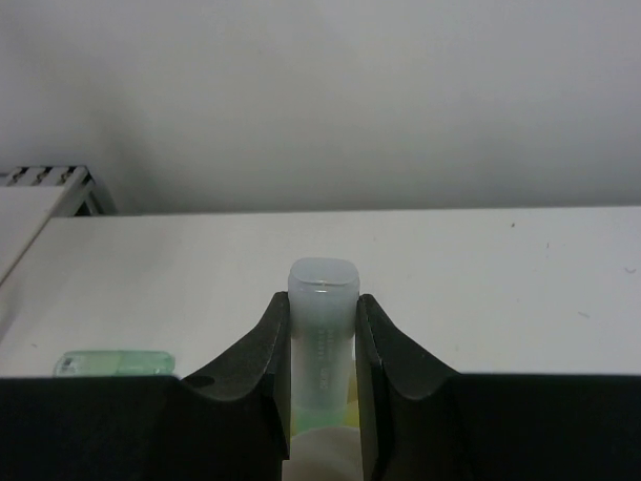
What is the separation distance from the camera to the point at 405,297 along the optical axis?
346 millimetres

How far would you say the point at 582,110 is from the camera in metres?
0.451

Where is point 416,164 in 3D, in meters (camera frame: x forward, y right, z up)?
(0.500, 0.117, 0.092)

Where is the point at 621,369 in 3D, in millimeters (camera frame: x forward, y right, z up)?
(289, 219, -94)

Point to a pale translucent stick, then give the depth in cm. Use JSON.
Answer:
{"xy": [325, 327], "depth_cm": 13.6}

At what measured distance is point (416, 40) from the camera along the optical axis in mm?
405

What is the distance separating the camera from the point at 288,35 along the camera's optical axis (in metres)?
0.405

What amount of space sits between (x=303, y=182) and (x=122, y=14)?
251mm

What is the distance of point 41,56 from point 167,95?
12.4 cm

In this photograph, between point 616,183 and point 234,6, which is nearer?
point 234,6

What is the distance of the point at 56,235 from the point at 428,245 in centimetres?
37.4

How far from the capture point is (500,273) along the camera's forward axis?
359 millimetres

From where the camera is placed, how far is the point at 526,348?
306mm

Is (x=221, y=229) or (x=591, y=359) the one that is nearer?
(x=591, y=359)

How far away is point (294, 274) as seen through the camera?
136mm

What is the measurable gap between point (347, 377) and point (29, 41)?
46.8 centimetres

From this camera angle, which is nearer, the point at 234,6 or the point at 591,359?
the point at 591,359

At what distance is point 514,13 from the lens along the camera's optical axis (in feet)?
1.264
